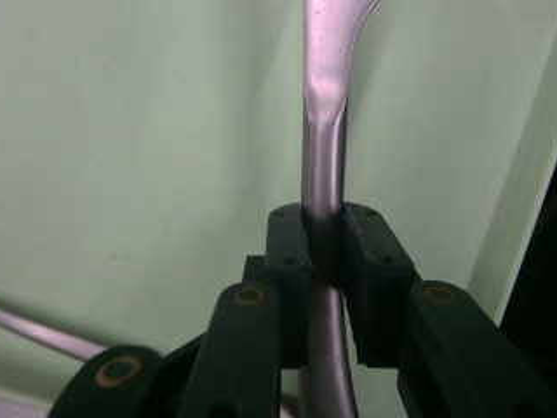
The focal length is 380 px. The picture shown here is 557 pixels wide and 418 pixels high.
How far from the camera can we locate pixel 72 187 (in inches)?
4.91

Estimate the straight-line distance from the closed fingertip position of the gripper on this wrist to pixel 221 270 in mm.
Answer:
39

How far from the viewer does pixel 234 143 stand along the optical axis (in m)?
0.131

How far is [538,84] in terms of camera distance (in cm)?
14.5

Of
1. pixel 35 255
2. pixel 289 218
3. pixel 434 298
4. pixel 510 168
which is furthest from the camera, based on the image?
pixel 510 168

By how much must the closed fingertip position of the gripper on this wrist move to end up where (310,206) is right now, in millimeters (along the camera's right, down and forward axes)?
(-5, -8, -15)

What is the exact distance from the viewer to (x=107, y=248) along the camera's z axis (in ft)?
0.411

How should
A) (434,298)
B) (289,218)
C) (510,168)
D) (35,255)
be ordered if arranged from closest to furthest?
(434,298) < (289,218) < (35,255) < (510,168)

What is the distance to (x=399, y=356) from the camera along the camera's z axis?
0.075 meters

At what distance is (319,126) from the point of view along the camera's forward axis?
9.9 centimetres

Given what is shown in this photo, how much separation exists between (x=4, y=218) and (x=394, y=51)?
14.5 centimetres

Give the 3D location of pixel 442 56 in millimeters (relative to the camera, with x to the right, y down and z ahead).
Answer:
(63, -58, 141)

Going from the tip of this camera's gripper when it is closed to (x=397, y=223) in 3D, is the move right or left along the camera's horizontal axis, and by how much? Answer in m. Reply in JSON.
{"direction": "right", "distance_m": 0.031}

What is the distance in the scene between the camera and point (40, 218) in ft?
0.404

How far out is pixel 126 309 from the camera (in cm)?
12.5

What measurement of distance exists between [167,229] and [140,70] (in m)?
0.054

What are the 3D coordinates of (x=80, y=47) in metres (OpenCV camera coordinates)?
(-0.065, -0.053, 0.126)

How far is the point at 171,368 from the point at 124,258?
7.3 centimetres

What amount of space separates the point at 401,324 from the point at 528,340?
0.111 metres

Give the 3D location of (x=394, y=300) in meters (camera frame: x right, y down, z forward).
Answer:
(0.023, 0.018, 0.075)

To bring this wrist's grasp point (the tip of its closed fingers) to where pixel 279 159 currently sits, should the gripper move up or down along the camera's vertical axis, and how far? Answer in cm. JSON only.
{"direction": "up", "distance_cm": 2.5}

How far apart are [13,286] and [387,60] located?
0.488ft

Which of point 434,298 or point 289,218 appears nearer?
point 434,298

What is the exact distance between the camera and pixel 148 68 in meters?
0.128

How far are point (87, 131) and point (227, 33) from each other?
57mm

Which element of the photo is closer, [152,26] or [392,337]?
[392,337]

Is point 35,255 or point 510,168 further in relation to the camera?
point 510,168
